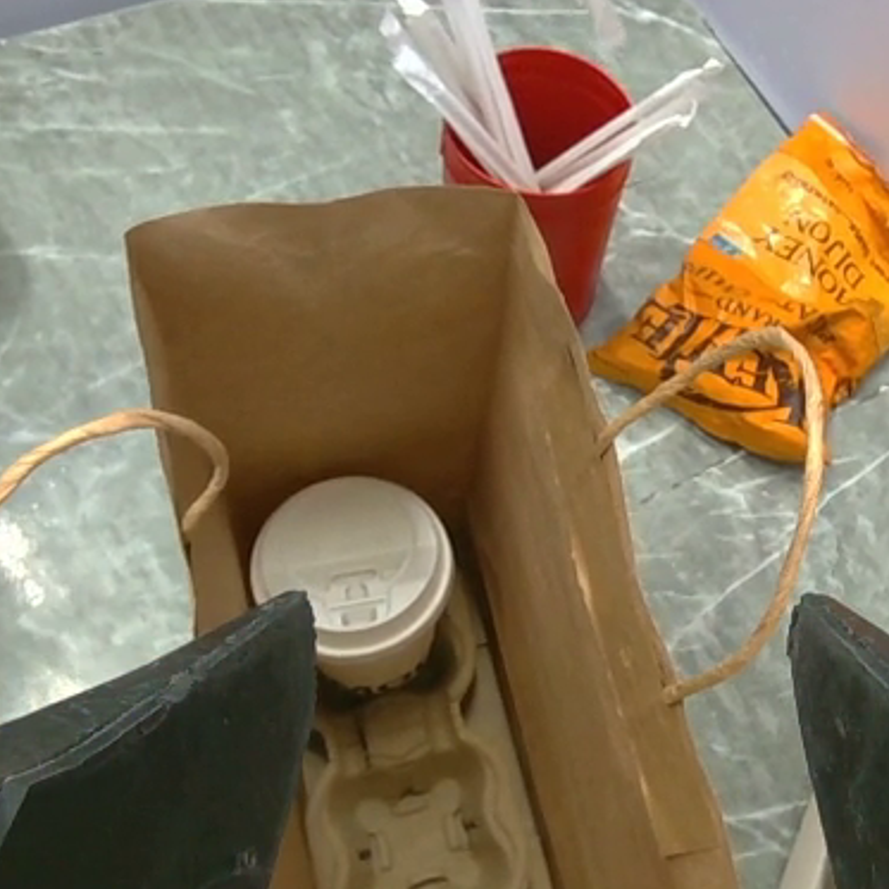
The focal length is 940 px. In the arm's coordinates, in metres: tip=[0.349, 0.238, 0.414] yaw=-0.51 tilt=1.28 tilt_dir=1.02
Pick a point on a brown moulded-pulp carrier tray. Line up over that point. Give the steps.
Brown moulded-pulp carrier tray: at (415, 837)
Where the gripper would land: (477, 812)
Error right in the picture ≈ -0.031 m
Error up in the picture ≈ -0.012 m
Picture right, in the arm's axes = (cos(yaw), sin(yaw)) = (cos(-0.51), sin(-0.51)) = (0.873, -0.488)
Picture up, in the arm's axes = (-sin(yaw), cos(yaw)) = (0.488, 0.873)
Move = error right × picture right + error up × picture up = -0.031 × (0.873, -0.488) + (-0.012) × (0.488, 0.873) = (-0.033, 0.005) m
Target = tip + move = (0.349, 0.238) + (-0.033, 0.005) = (0.316, 0.243) m
Length of the move = √((-0.033)² + 0.005²) = 0.033 m
Already lined up (within 0.02 m)? 0.033 ≥ 0.02, so no
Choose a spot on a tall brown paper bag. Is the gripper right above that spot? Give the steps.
Tall brown paper bag: at (382, 337)
Where the gripper would land: (477, 812)
Error right in the picture ≈ -0.049 m
Error up in the picture ≈ 0.151 m
Picture right, in the arm's axes = (cos(yaw), sin(yaw)) = (cos(-0.51), sin(-0.51)) = (0.873, -0.488)
Picture up, in the arm's axes = (-sin(yaw), cos(yaw)) = (0.488, 0.873)
Move = error right × picture right + error up × picture up = -0.049 × (0.873, -0.488) + 0.151 × (0.488, 0.873) = (0.031, 0.156) m
Target = tip + move = (0.349, 0.238) + (0.031, 0.156) = (0.380, 0.394) m
Length of the move = √(0.031² + 0.156²) = 0.159 m
Lined up (within 0.02 m)? 0.159 ≥ 0.02, so no
